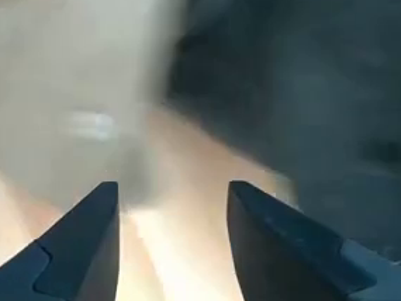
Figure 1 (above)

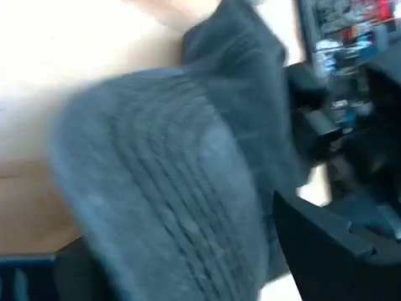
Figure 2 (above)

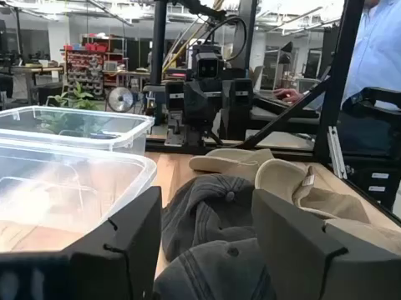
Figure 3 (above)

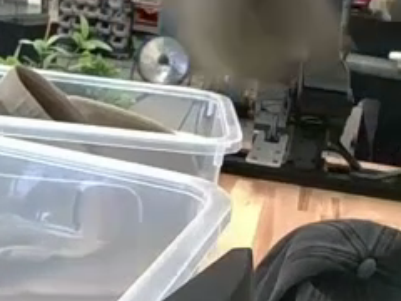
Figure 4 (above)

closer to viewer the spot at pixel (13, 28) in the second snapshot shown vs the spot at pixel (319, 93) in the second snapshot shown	The spot at pixel (13, 28) in the second snapshot shown
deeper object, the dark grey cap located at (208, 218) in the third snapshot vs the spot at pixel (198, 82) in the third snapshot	The spot at pixel (198, 82) in the third snapshot
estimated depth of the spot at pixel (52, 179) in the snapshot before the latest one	377mm
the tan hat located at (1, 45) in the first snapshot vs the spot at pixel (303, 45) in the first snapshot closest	The spot at pixel (303, 45) in the first snapshot
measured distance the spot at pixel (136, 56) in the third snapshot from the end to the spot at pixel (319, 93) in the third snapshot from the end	127mm
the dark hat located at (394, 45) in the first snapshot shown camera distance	211mm
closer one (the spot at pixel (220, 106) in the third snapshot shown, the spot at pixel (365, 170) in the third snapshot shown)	The spot at pixel (220, 106) in the third snapshot shown
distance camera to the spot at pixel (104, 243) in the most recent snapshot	390mm
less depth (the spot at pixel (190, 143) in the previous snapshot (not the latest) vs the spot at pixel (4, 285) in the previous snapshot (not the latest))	The spot at pixel (4, 285) in the previous snapshot (not the latest)
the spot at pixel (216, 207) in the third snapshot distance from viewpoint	383mm
